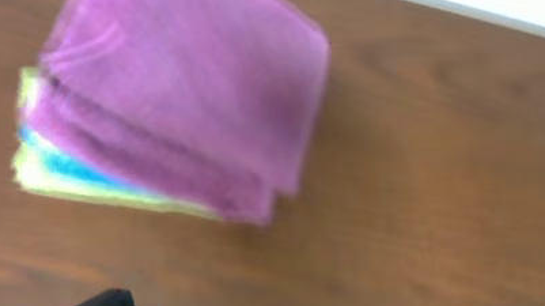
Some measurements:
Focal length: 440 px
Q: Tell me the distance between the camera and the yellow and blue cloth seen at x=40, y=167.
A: ~30 centimeters
